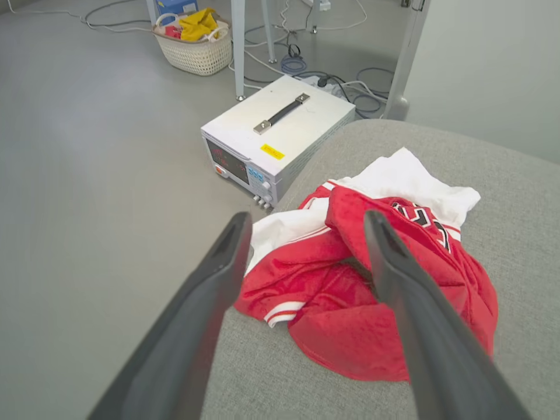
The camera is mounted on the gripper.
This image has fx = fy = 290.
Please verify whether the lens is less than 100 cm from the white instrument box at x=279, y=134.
yep

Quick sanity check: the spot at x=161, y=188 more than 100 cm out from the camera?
nope

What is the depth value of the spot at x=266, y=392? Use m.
about 0.233 m

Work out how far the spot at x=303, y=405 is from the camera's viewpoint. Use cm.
about 22.3 cm

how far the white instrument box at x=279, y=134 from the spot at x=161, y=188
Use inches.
about 15.4 in

